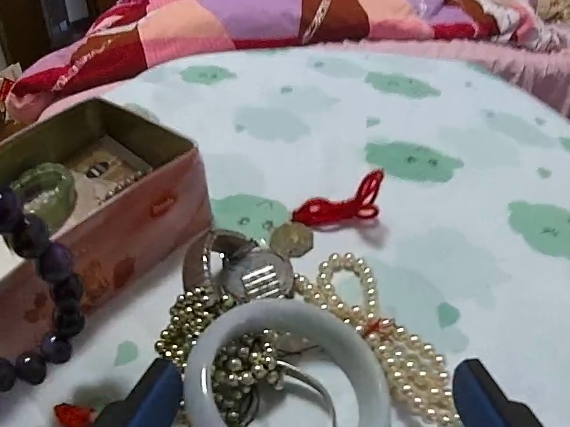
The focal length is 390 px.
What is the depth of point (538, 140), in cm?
26.2
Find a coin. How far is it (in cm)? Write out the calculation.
Position in the image: (292, 240)
Edge pixels: (270, 240), (313, 240)
Apparent size = 313 − 270 = 43 px
Physical size ≈ 2.3 cm
Distance = focal length × physical size / apparent size = 390 × 2.3 / 43 = 20.9 cm
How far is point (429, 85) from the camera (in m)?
0.320
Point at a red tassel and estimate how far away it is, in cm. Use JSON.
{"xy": [316, 212], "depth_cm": 20.7}
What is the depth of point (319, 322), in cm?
14.4
